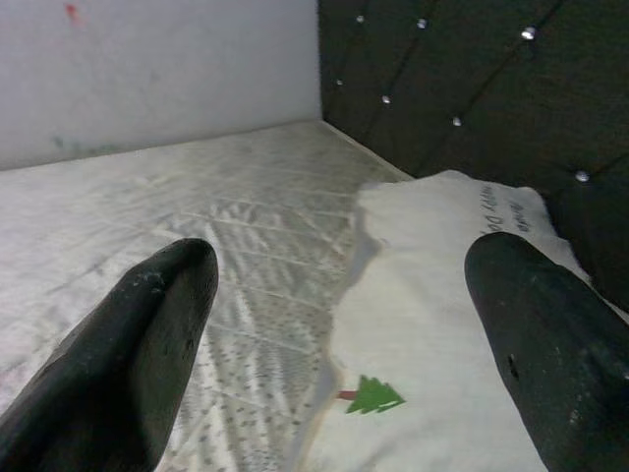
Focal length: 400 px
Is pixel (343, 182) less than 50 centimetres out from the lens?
No
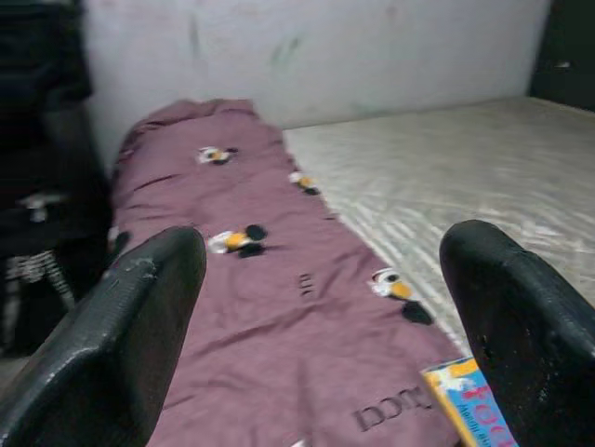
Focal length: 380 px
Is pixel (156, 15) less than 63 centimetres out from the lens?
No
